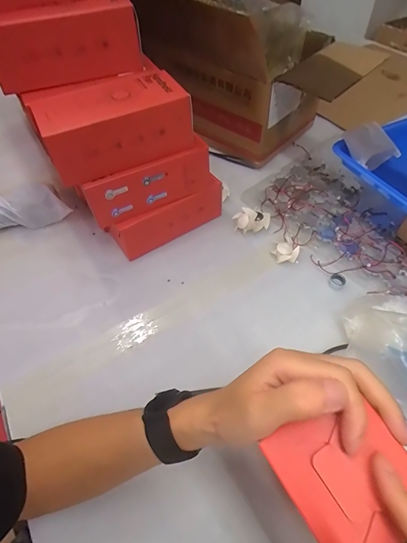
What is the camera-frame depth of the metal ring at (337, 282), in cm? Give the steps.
Opposite edges: (328, 281), (346, 281)
Actual size parallel to the image plane: about 2.6 cm
Size in the image = 346 - 328 = 18 px
Focal length: about 340 px
Depth = focal length * actual size / size in the image = 340 * 2.6 / 18 = 49.1 cm
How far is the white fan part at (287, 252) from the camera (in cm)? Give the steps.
Opposite edges: (271, 251), (299, 251)
Actual size parallel to the image plane: about 4.6 cm
Size in the image = 299 - 271 = 28 px
Depth = focal length * actual size / size in the image = 340 * 4.6 / 28 = 55.9 cm
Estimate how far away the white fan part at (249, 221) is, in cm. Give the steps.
Opposite edges: (232, 219), (270, 219)
Actual size parallel to the image plane: about 6.3 cm
Size in the image = 270 - 232 = 38 px
Depth = focal length * actual size / size in the image = 340 * 6.3 / 38 = 56.4 cm
